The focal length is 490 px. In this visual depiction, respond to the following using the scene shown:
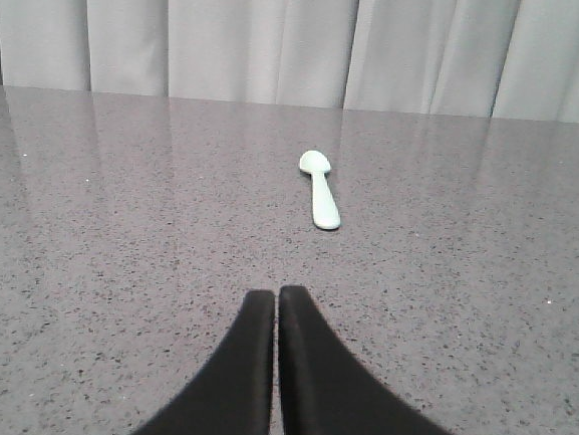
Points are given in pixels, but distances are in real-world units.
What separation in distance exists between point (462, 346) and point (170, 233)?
0.219m

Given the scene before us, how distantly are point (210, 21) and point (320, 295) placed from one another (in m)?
0.540

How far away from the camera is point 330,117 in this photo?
0.716 meters

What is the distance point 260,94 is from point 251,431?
73.4 cm

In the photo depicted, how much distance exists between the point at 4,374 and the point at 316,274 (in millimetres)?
191

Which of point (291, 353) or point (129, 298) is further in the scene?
point (129, 298)

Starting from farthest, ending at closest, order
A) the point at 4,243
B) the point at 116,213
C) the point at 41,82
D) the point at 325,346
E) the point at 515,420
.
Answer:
the point at 41,82, the point at 116,213, the point at 4,243, the point at 515,420, the point at 325,346

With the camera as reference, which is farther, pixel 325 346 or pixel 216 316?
pixel 216 316

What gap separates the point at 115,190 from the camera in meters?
0.443

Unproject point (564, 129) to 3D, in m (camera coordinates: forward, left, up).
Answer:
(0.729, -0.398, 0.129)

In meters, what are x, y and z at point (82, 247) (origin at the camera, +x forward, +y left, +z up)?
(0.352, 0.148, -0.022)

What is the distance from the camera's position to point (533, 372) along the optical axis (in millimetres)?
275

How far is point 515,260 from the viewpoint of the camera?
0.381 metres

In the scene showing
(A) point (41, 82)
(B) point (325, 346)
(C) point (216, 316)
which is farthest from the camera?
(A) point (41, 82)

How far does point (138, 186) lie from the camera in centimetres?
45.3

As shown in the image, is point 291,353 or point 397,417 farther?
point 291,353

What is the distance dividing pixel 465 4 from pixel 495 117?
0.177m

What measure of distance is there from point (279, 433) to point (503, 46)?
69.6 cm

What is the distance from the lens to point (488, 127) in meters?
0.717

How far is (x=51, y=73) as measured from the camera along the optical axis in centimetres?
74.7

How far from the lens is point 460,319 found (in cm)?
31.0

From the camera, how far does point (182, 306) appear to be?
301 mm

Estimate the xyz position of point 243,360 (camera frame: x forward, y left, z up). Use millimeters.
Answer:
(85, 8, -24)
